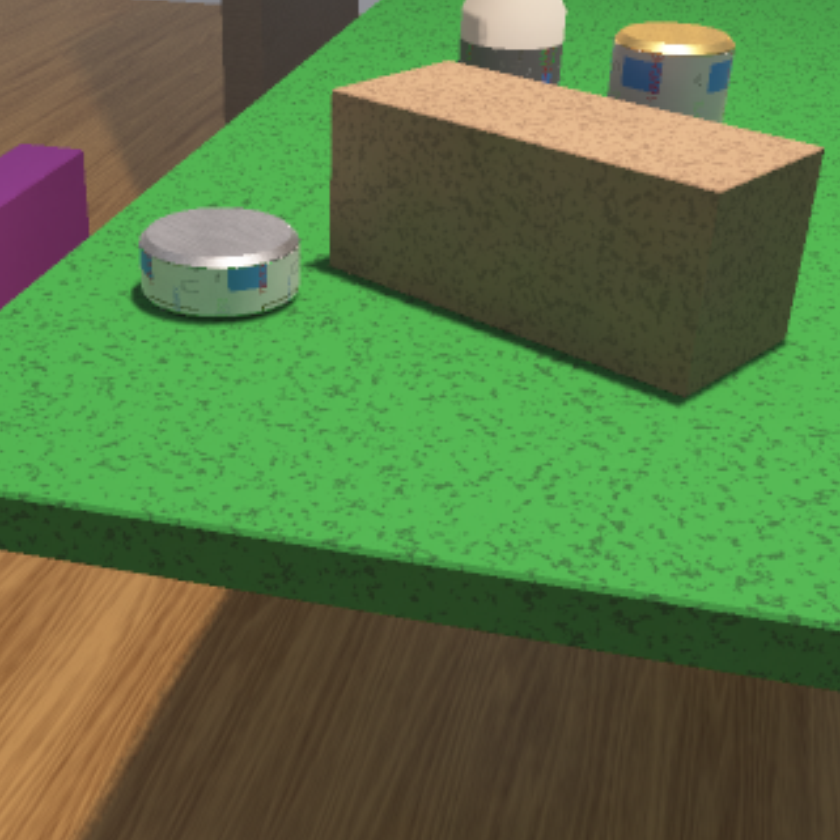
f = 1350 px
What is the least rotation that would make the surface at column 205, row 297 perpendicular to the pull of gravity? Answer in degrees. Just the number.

90

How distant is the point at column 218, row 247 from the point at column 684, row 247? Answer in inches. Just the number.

9.3

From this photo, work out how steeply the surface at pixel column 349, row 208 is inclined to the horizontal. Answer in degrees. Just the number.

90

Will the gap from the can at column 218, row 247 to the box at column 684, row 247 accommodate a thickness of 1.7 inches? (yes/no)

No.

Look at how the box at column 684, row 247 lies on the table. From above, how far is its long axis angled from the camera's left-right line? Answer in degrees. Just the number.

41

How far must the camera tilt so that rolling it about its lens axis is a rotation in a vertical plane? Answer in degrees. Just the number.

27

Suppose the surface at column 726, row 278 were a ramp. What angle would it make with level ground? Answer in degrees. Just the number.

90

